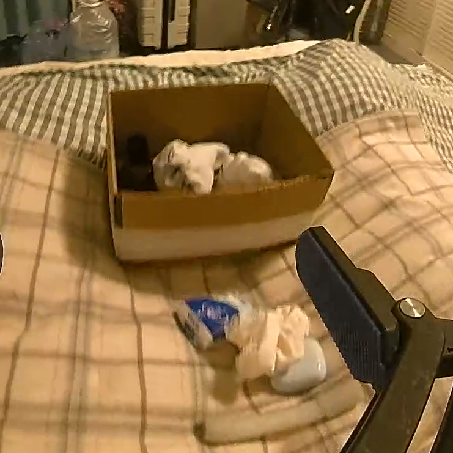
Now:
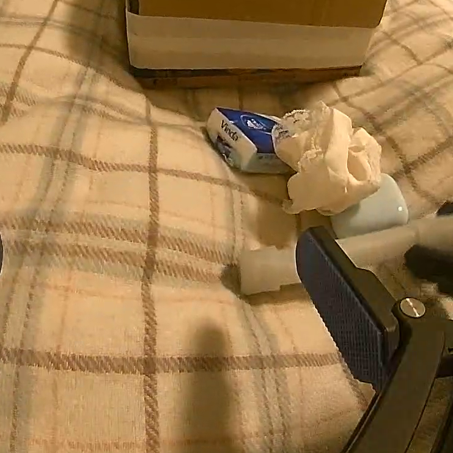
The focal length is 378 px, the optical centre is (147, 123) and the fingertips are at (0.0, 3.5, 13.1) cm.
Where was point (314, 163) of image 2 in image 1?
[251, 354]
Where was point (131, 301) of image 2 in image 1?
[134, 451]
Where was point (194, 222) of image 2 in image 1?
[171, 397]
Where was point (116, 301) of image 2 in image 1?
[125, 452]
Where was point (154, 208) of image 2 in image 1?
[143, 391]
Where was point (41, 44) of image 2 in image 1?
[46, 251]
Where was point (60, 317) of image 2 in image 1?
out of view
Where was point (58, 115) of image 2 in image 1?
[70, 323]
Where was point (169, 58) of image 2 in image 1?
[147, 253]
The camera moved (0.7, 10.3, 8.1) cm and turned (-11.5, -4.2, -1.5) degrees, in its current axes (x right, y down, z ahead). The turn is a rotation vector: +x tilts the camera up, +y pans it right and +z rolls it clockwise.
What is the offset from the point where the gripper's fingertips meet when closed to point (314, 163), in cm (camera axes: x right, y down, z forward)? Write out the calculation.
Match in image 1: (251, 354)
Lens distortion: too large to triangulate
Depth by eye ≈ 17.5 cm
Right of the camera ≈ 8.3 cm
Down from the camera ≈ 2.0 cm
From the fingertips = (right, down, depth) − fingertips = (8.3, 2.0, 17.5) − (0.0, 3.5, 13.1) = (8.3, -1.5, 4.4) cm
Between the fingers? no
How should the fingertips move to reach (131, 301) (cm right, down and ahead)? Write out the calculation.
Match in image 1: (134, 451)
Lens distortion: too large to triangulate
Depth by eye ≈ 13.1 cm
Right of the camera ≈ -0.6 cm
Down from the camera ≈ 6.7 cm
From the fingertips = (right, down, depth) − fingertips = (-0.6, 6.7, 13.1) − (0.0, 3.5, 13.1) = (-0.6, 3.2, 0.0) cm
Between the fingers? no
